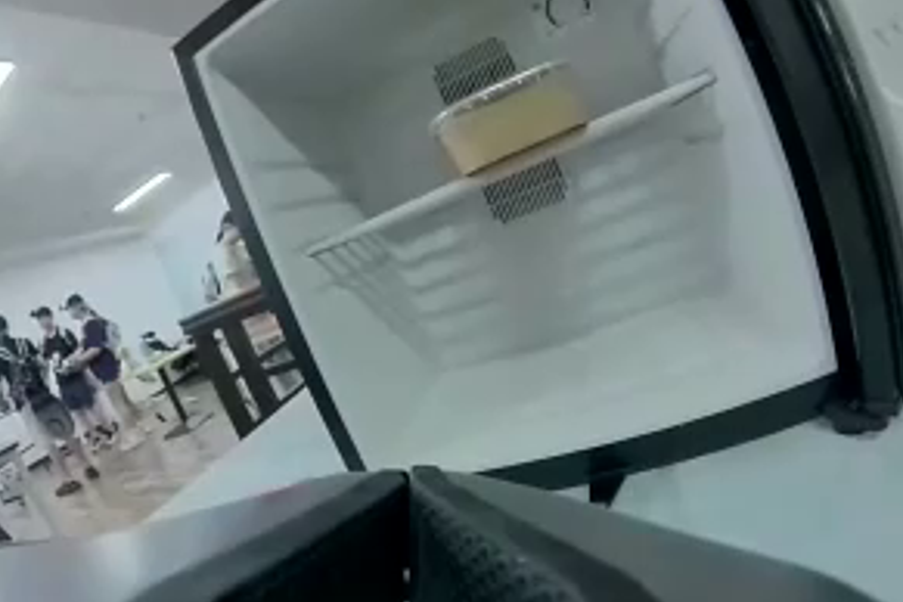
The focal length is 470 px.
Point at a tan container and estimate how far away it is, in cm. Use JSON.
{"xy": [507, 116], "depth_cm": 30.9}
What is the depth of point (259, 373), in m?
1.289
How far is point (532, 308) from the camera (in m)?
0.516
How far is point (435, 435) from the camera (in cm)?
41.5
